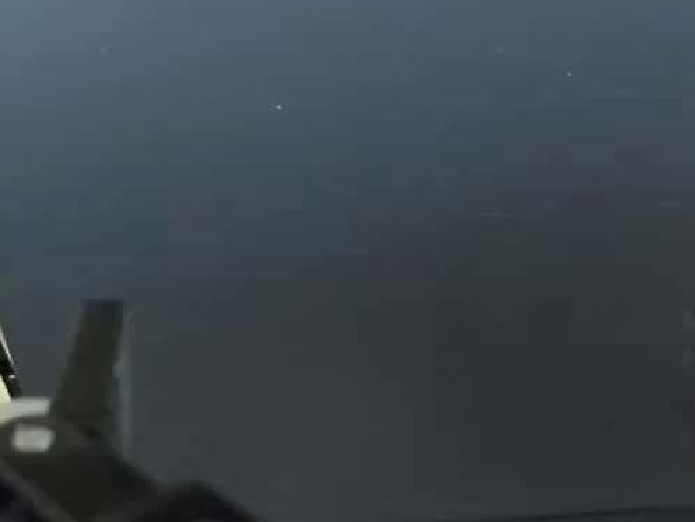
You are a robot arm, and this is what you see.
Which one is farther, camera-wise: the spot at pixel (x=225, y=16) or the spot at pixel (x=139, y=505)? spot at pixel (x=225, y=16)
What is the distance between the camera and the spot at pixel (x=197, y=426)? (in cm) 60.4
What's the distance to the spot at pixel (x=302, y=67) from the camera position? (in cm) 50.0
